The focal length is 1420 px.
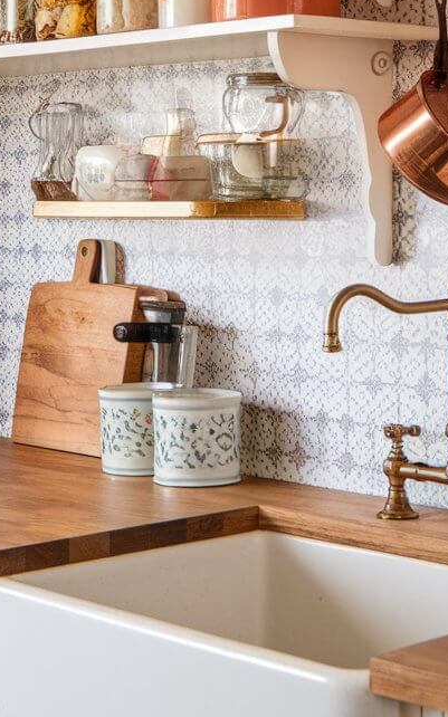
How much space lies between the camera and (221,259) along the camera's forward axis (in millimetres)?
2349

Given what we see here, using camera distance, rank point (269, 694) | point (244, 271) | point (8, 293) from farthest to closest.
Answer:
point (8, 293), point (244, 271), point (269, 694)

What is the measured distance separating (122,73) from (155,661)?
1288 millimetres

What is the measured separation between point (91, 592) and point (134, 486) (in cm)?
39

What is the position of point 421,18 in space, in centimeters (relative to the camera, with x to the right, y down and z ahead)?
(28, -49, 200)

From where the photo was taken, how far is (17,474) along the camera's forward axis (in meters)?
2.33

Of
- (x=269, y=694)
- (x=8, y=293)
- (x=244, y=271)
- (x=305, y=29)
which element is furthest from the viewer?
(x=8, y=293)

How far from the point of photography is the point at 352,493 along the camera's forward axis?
2148 millimetres

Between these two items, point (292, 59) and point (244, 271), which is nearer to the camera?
point (292, 59)

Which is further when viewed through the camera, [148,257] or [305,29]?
[148,257]

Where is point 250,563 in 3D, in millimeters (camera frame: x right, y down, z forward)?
(38, 287, 2042)

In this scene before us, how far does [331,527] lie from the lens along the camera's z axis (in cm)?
196

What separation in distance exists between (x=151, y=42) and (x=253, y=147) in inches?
8.6

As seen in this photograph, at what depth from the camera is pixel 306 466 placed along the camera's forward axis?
2.22m

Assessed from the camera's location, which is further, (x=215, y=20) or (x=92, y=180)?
(x=92, y=180)

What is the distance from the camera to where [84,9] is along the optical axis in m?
2.25

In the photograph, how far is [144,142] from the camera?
7.44 feet

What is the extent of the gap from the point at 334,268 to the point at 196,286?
323mm

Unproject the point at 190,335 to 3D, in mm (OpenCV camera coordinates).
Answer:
(-54, -37, 2318)

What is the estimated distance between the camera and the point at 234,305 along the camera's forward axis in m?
2.33

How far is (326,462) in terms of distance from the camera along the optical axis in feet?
7.20

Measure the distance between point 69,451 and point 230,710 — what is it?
1.18m

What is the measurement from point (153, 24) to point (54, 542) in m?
0.83
